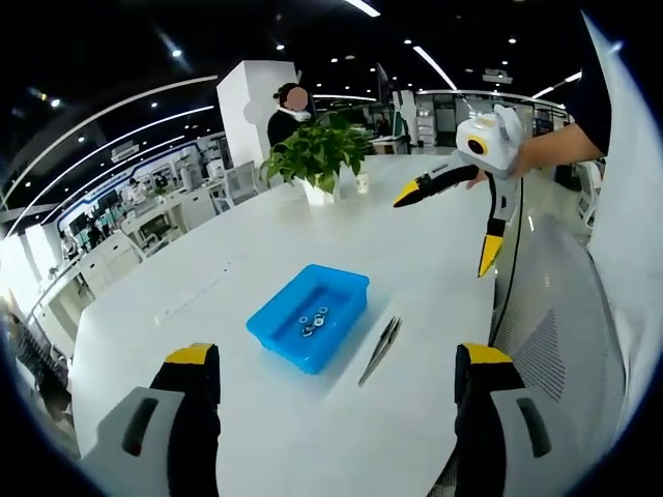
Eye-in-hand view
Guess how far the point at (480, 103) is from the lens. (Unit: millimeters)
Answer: 3655 mm
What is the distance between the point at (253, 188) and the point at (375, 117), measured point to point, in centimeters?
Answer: 410.7 cm
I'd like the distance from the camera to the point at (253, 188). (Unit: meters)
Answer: 2.568 m
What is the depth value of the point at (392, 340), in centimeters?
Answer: 28.5 cm
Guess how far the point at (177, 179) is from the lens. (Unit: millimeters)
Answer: 4476 mm
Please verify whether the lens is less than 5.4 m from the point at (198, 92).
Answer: Yes
